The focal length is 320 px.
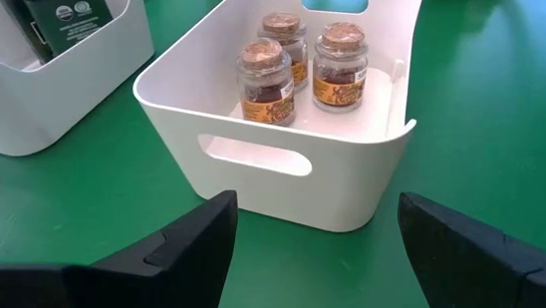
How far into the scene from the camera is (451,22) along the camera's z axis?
1.189 feet

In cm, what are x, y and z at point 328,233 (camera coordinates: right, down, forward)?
(3.3, 4.7, 19.0)

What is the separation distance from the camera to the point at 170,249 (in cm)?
6.6

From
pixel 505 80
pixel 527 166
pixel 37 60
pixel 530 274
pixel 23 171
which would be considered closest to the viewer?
pixel 530 274

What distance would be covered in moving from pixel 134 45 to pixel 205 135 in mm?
212

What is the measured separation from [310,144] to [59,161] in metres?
0.215

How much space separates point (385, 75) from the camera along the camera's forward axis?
292 mm

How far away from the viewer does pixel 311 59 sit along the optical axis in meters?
0.313

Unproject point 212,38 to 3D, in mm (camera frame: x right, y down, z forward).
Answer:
(-42, -81, 225)

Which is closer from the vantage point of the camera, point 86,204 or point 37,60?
point 86,204

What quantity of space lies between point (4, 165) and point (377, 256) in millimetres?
280

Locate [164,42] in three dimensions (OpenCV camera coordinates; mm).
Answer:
(-127, -132, 380)

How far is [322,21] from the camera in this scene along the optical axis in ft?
0.945

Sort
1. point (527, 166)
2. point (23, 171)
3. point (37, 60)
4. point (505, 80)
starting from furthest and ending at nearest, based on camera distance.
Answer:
point (37, 60), point (505, 80), point (23, 171), point (527, 166)

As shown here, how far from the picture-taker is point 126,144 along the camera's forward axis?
0.259 metres

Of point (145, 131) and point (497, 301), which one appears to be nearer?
point (497, 301)

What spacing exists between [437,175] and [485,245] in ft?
0.525

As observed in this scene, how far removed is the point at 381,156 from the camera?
133 mm

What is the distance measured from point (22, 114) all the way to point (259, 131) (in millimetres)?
199

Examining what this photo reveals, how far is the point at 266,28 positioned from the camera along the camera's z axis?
248 mm

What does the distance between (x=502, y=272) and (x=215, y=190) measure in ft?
0.516

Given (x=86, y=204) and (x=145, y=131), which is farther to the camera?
(x=145, y=131)

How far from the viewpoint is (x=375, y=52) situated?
0.947 feet
